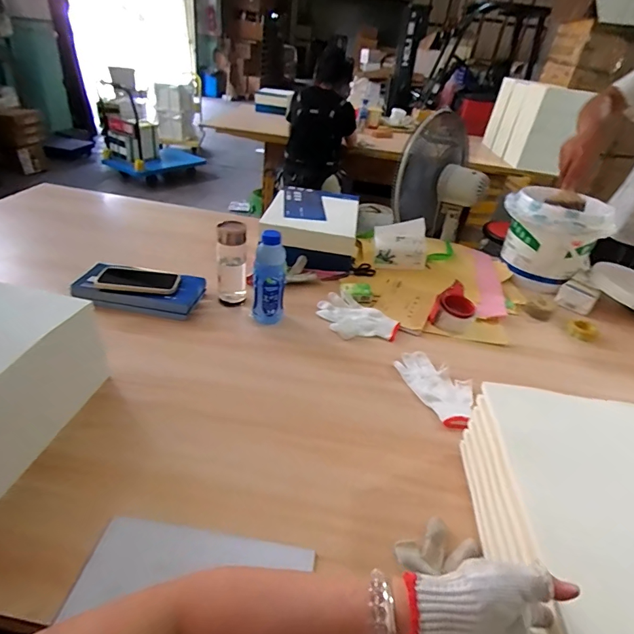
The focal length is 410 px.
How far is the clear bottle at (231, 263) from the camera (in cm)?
93.9
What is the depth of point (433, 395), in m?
0.780
